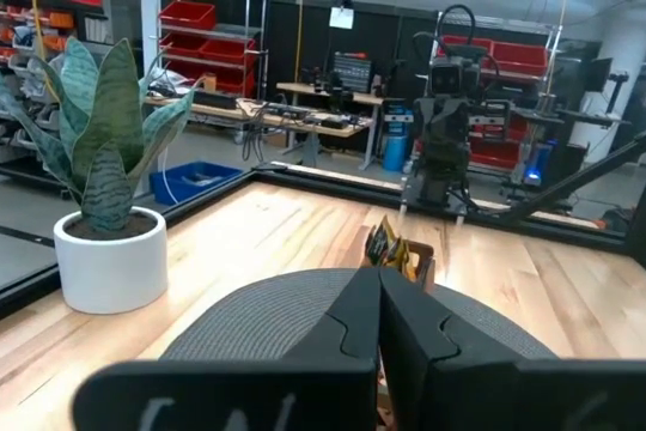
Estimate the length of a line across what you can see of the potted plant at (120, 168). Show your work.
Actual size ≈ 25.4 cm
Edge pixels: (67, 44), (168, 282)
Size in the image = √((168 − 67)² + (282 − 44)²) = 259 px
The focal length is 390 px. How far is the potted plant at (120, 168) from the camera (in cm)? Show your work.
Depth = focal length × actual size ÷ size in the image = 390 × 25.4 ÷ 259 = 38.2 cm
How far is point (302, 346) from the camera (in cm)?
6.3
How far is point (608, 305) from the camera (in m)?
0.503
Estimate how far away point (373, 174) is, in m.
4.280
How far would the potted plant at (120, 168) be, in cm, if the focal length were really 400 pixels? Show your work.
Depth = focal length × actual size ÷ size in the image = 400 × 25.4 ÷ 259 = 39.2 cm
